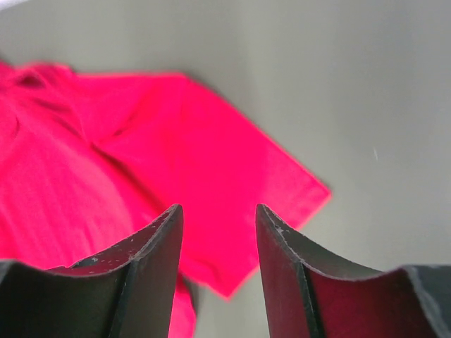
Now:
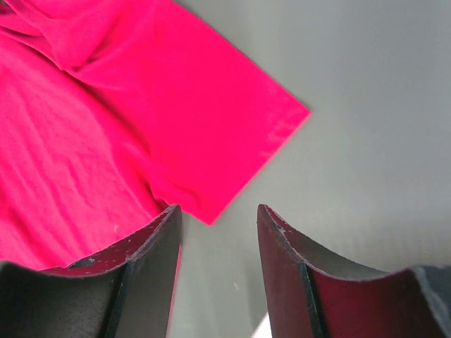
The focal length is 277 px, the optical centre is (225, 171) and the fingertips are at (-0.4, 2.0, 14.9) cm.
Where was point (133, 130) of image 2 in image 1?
[153, 201]
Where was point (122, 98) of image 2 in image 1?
[144, 169]
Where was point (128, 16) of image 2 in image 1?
[157, 95]
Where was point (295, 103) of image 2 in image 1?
[316, 184]
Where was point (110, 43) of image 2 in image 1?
[138, 118]
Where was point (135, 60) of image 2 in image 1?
[160, 134]
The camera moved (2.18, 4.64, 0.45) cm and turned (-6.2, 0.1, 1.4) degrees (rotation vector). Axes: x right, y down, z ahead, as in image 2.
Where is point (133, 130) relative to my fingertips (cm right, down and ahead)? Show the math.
In image 1: (153, 201)
Lens distortion: small
Without the rotation = (153, 201) rotated by (6.2, -0.1, -1.4) degrees = (153, 173)
Parallax in y = 173 - 130 = 43 px
Pixels from centre = 173 - 171 = 2 px
Depth = (focal length * move down - pixels from centre * move ahead) / parallax = (277 * 4.64 - 2 * 0.45) / 43 = (1285.28 - 0.9) / 43 = 1284.38 / 43 = 29.9 cm
Right of the camera = (x - centre x) * depth / focal length = (133 - 225) * 29.9 / 277 = -9.9 cm
Down from the camera = (y - centre y) * depth / focal length = (130 - 171) * 29.9 / 277 = -4.4 cm
Offset = (right, down, depth) - fingertips = (-9.9, -4.4, 29.9) - (-0.4, 2.0, 14.9) = (-9.5, -6.4, 15.0) cm
Is that point where the fingertips would close? no
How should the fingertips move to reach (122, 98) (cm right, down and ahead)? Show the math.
In image 1: (144, 169)
Lens distortion: small
Without the rotation = (144, 169) rotated by (6.2, -0.1, -1.4) degrees = (143, 141)
Parallax in y = 141 - 98 = 43 px
Pixels from centre = 141 - 171 = -30 px
Depth = (focal length * move down - pixels from centre * move ahead) / parallax = (277 * 4.64 - (-30) * 0.45) / 43 = (1285.28 - (-13.5)) / 43 = 1298.78 / 43 = 30.2 cm
Right of the camera = (x - centre x) * depth / focal length = (122 - 225) * 30.2 / 277 = -11.2 cm
Down from the camera = (y - centre y) * depth / focal length = (98 - 171) * 30.2 / 277 = -8.0 cm
Offset = (right, down, depth) - fingertips = (-11.2, -8.0, 30.2) - (-0.4, 2.0, 14.9) = (-10.8, -10.0, 15.3) cm
Is that point where the fingertips would close? no
